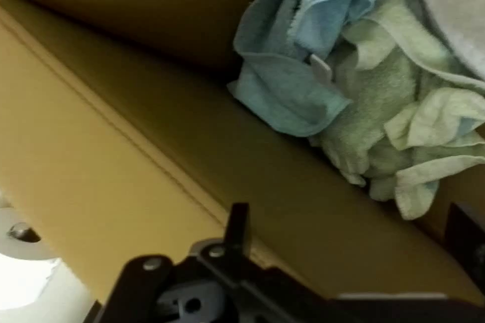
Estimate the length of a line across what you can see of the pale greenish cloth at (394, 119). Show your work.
Real size ≈ 13.5 cm
Edges: (343, 175), (454, 57)
Apparent size = √((454 - 343)² + (175 - 57)²) = 162 px
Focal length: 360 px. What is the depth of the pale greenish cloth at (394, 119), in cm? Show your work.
Distance from the camera = focal length · real size / apparent size = 360 · 13.5 / 162 = 30.0 cm
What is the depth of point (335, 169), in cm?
37.0
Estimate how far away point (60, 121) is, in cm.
19.3
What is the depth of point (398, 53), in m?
0.30
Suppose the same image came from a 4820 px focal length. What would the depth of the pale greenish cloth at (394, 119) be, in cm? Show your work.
Distance from the camera = focal length · real size / apparent size = 4820 · 13.5 / 162 = 401.7 cm
